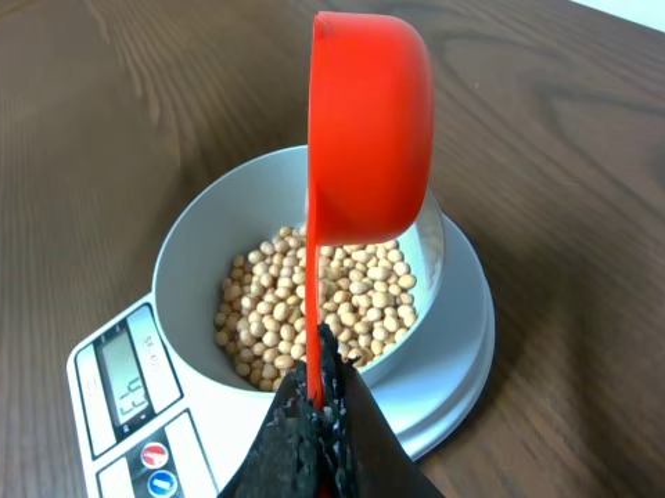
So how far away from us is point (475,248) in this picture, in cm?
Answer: 26.1 centimeters
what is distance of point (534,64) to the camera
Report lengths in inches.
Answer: 13.6 inches
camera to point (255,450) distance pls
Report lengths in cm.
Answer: 6.7 centimeters
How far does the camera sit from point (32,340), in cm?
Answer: 28.5 centimeters
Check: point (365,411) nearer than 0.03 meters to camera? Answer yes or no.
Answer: no
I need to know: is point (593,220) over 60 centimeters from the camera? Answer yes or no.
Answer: no
